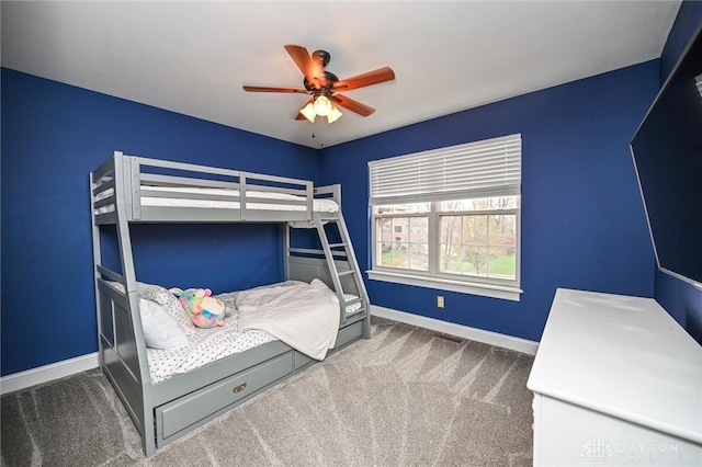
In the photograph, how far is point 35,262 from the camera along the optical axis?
2197mm

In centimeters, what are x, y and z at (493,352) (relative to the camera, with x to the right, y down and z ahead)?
(131, 110, 262)

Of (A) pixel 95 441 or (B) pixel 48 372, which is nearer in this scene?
(A) pixel 95 441

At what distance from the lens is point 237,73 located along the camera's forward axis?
86.0 inches

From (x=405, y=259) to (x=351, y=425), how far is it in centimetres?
209

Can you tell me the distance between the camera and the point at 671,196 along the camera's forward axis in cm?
110

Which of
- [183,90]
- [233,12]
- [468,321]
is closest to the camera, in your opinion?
[233,12]

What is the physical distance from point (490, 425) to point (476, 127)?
2.52 meters

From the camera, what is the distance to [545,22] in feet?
5.45

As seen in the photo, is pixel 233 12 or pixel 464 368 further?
pixel 464 368

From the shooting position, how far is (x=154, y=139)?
2.75 m

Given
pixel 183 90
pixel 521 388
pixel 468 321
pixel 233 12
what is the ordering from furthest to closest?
pixel 468 321 > pixel 183 90 > pixel 521 388 > pixel 233 12

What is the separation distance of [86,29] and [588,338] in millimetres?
3117

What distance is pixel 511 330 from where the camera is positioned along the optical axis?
2695 mm

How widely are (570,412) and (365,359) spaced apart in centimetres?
186

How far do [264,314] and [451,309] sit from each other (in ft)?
6.36

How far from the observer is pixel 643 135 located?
4.27ft

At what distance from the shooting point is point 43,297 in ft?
7.34

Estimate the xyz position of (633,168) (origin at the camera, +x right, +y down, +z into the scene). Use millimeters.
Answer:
(2085, -482, 2094)

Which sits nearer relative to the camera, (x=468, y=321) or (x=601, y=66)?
(x=601, y=66)

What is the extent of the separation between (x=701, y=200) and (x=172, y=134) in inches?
142

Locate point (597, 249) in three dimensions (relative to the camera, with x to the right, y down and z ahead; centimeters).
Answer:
(196, 13, 226)

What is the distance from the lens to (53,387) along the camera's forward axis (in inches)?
84.4
